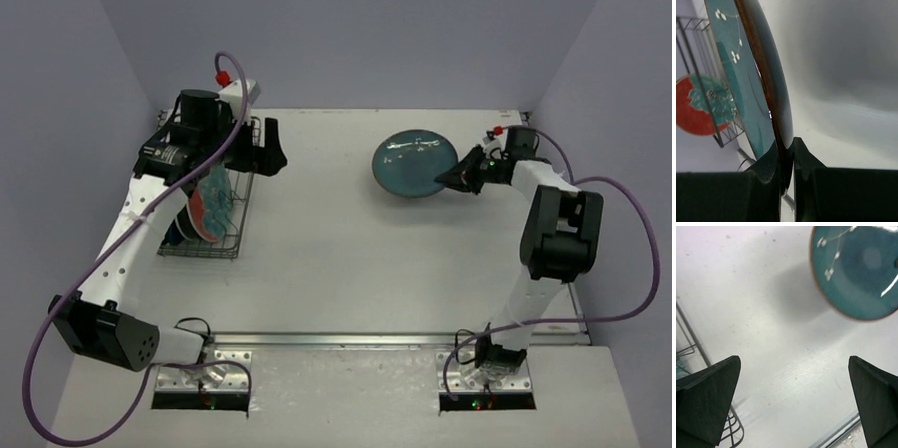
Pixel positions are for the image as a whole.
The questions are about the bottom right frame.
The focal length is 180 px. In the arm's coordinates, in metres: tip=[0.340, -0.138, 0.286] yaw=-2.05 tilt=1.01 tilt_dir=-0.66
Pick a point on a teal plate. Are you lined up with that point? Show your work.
Teal plate: pixel (862, 270)
Going straight down, the gripper lands at: (765, 358)
Error right in the picture ≈ 0.143 m
Error up in the picture ≈ 0.148 m
Picture right, in the arm's axes = (cos(yaw), sin(yaw)) = (cos(-2.05), sin(-2.05)) = (-0.461, -0.887)
Picture up, in the arm's axes = (-sin(yaw), cos(yaw)) = (0.887, -0.461)
Move = error right × picture right + error up × picture up = 0.143 × (-0.461, -0.887) + 0.148 × (0.887, -0.461) = (0.065, -0.195) m
New position = tip + move = (0.340, -0.138) + (0.065, -0.195) = (0.405, -0.333) m
Length of the move = √(0.065² + (-0.195)²) = 0.206 m
Lined up (within 0.02 m)? 0.206 ≥ 0.02, so no
